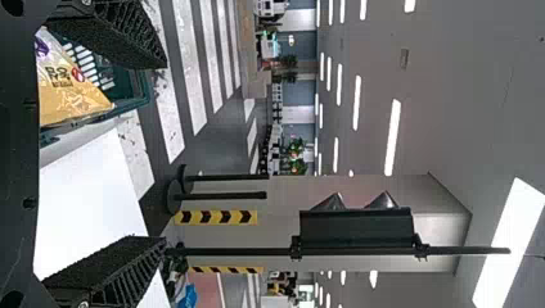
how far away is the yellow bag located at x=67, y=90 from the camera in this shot Approximately 10.4 inches.
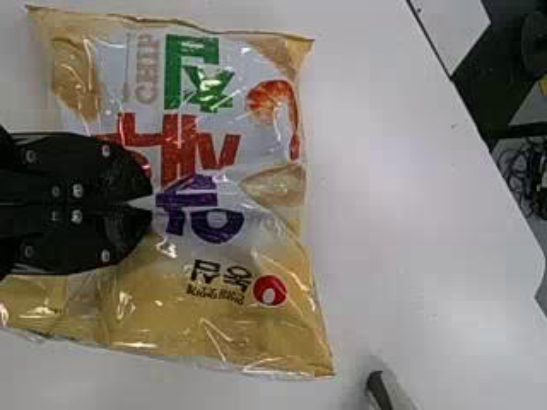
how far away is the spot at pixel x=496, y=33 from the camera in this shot Approximately 68.8 inches.
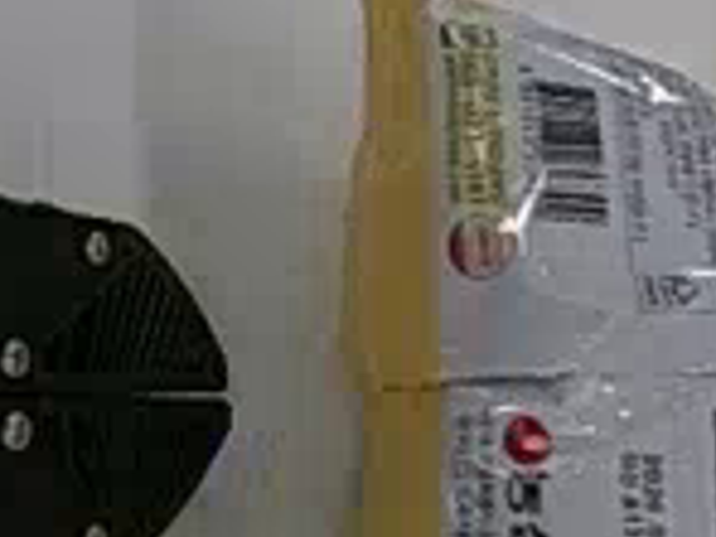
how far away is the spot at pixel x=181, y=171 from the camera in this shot Approximately 9.6 inches.
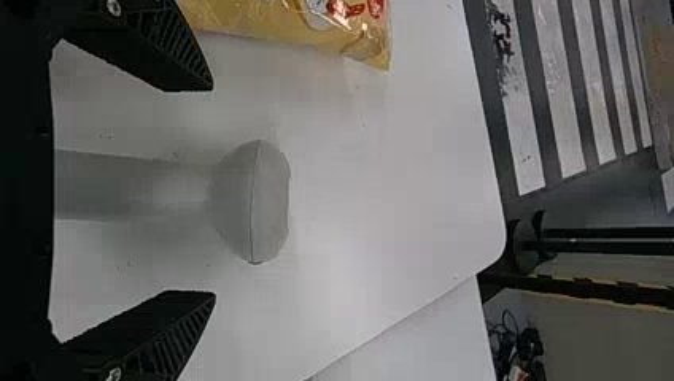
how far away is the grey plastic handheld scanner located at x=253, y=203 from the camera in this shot Approximately 6.4 inches.
